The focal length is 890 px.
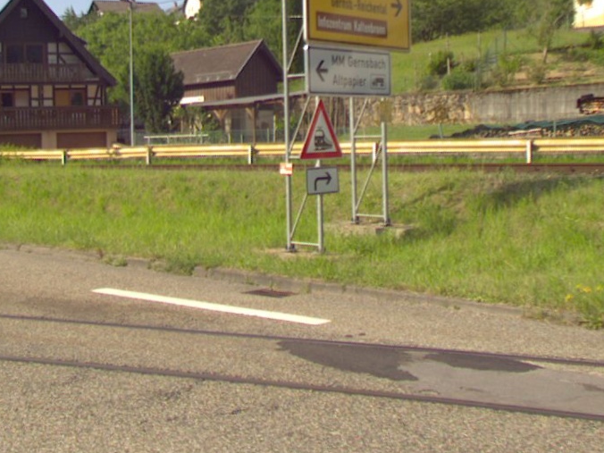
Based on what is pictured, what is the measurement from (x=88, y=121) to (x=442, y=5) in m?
28.7

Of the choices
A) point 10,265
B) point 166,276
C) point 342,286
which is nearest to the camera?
point 342,286

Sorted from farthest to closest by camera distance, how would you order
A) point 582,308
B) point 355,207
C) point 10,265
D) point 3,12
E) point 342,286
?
point 3,12
point 355,207
point 10,265
point 342,286
point 582,308

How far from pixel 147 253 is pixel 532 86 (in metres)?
34.7

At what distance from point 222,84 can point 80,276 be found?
3738 cm

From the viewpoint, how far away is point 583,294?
849cm

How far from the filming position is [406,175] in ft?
46.8

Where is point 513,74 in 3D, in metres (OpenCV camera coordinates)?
(9.72, -6.93, 42.66)

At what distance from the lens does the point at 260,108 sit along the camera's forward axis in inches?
1648

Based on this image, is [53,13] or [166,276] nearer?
[166,276]

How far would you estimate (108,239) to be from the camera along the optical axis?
503 inches

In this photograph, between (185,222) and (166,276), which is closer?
(166,276)

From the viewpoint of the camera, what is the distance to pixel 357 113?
45729 mm

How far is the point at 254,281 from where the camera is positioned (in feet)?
33.9

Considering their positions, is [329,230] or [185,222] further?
[185,222]

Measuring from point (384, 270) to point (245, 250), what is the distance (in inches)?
87.2

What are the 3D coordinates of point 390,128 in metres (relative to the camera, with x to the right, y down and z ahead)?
(4.29, -4.78, 44.68)

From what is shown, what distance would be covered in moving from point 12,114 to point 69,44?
623cm

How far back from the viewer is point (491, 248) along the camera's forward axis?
34.9 feet

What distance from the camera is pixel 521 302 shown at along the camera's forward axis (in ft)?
28.0

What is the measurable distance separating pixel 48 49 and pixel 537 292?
4548 cm

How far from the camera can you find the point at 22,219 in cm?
1534

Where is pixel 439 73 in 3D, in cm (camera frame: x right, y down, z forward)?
(711, -787, 4776)
